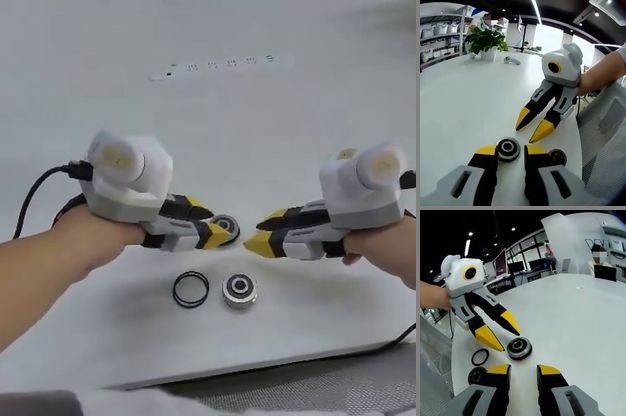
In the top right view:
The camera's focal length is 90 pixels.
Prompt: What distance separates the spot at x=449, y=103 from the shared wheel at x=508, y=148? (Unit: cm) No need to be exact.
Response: Around 21 cm.

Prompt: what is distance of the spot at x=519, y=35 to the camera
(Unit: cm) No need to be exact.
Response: Around 398 cm.

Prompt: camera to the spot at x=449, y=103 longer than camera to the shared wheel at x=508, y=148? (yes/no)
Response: Yes.

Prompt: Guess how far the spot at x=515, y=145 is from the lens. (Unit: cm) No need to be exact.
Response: Around 14 cm.

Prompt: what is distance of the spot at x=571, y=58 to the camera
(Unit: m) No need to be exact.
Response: Around 0.13 m.

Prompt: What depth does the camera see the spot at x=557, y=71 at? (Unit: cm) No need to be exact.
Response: Around 15 cm.

